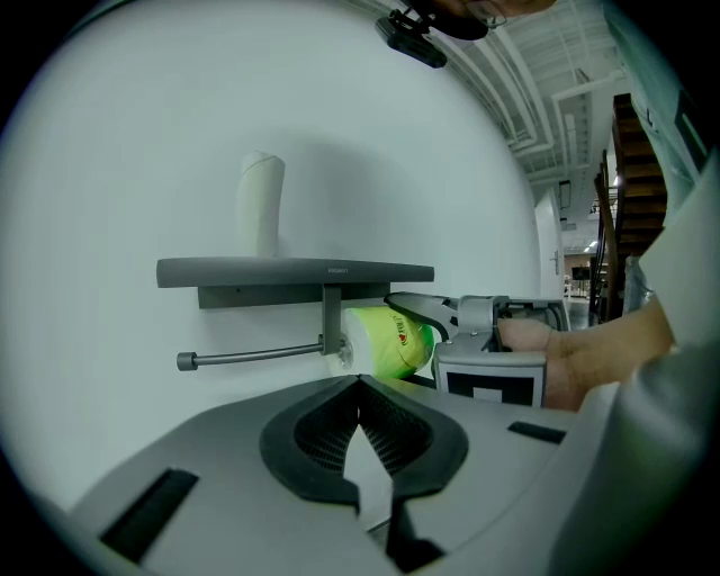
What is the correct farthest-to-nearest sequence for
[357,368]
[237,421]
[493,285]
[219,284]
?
1. [493,285]
2. [357,368]
3. [219,284]
4. [237,421]

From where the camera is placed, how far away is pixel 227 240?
0.167 meters

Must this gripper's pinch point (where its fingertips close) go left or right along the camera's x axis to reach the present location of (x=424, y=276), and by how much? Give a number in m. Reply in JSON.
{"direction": "right", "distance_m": 0.072}

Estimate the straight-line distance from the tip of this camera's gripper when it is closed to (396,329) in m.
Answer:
0.066

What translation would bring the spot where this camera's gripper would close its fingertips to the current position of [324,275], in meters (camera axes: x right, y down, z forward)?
(-0.037, -0.065, 0.026)

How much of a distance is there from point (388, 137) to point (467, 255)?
0.364 metres

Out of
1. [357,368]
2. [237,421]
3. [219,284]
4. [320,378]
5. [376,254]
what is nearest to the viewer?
[237,421]

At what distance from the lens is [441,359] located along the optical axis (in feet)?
0.291

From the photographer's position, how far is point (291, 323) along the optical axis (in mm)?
212

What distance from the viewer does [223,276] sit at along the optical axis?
0.096 meters

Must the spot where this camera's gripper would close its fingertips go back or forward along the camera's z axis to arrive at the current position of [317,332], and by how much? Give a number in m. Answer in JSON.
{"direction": "forward", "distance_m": 0.121}

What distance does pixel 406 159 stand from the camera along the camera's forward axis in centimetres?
30.8

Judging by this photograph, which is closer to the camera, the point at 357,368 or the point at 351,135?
the point at 357,368

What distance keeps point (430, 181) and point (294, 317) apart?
1.344 feet

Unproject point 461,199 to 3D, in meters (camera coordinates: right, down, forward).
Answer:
(0.297, -0.263, 0.422)

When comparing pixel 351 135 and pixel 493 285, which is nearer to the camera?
pixel 351 135

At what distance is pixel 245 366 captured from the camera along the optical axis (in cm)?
18.1

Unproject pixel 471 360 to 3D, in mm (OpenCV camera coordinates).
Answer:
(59, 38, 77)

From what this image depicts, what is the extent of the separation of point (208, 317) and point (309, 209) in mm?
189

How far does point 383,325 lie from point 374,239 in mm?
159

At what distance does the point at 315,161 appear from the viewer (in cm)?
21.4

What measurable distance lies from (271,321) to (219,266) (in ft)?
0.393

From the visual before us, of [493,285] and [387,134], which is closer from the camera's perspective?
[387,134]

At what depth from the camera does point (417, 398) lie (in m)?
0.071

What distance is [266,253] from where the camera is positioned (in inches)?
4.82

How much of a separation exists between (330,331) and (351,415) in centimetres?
8.0

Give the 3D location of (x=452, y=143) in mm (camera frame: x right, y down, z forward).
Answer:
(307, -486, 420)
